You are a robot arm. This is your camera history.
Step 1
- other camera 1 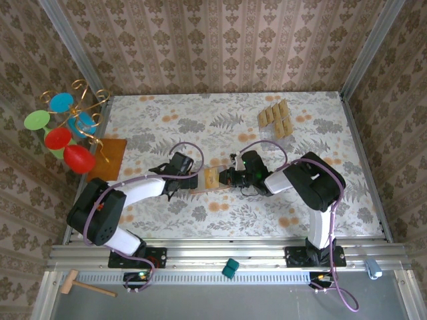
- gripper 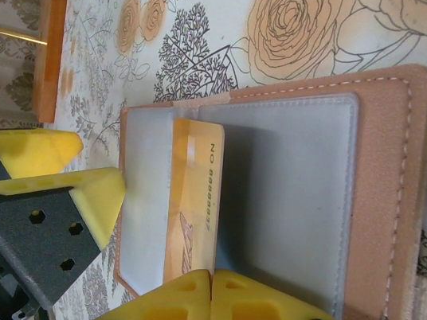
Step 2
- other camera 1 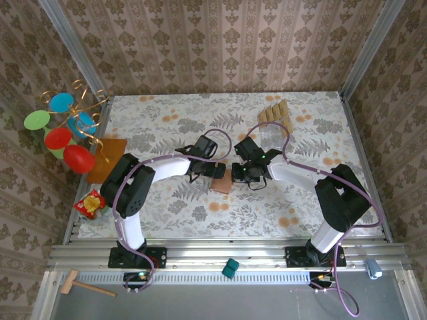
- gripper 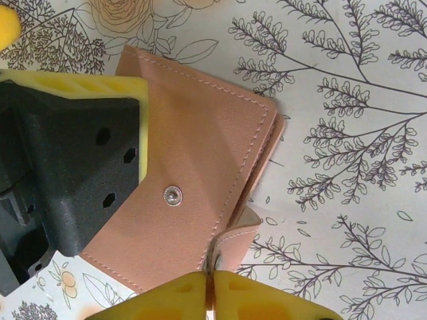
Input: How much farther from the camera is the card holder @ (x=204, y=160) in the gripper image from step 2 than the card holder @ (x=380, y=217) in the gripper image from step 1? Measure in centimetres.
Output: 6.4 cm
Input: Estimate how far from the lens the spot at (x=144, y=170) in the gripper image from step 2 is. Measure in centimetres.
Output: about 12.1 cm
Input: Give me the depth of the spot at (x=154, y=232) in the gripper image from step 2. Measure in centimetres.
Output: about 14.1 cm
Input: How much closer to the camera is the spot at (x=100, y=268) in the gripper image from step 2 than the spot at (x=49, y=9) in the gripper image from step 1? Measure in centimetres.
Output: 24.5 cm
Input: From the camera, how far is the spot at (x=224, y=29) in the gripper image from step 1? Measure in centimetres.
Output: about 12.1 cm
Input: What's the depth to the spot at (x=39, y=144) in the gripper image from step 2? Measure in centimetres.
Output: about 7.4 cm
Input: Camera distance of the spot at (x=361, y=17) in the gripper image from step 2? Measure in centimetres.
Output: about 11.3 cm
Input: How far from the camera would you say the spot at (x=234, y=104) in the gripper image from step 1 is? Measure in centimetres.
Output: about 10.8 cm
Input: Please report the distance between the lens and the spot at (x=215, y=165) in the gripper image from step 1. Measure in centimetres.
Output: about 9.2 cm
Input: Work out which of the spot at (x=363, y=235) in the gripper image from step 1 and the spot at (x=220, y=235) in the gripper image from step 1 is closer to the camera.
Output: the spot at (x=363, y=235) in the gripper image from step 1
